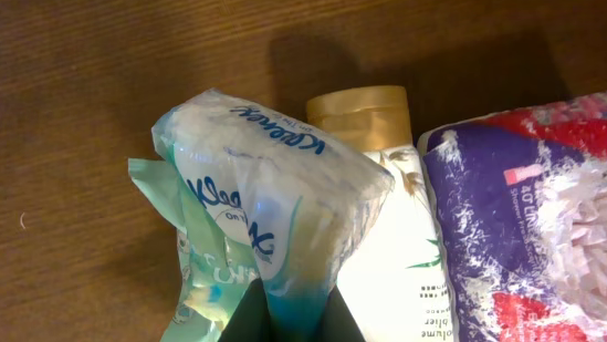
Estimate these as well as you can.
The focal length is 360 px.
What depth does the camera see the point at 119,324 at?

Somewhere near 7.3 inches.

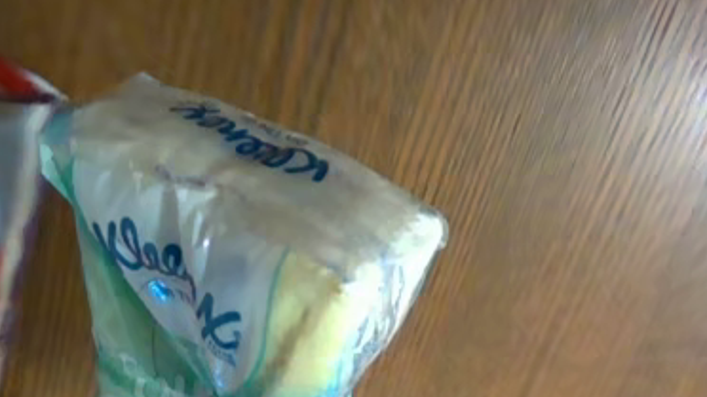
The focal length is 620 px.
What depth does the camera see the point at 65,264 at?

Somewhere near 6.3 inches.

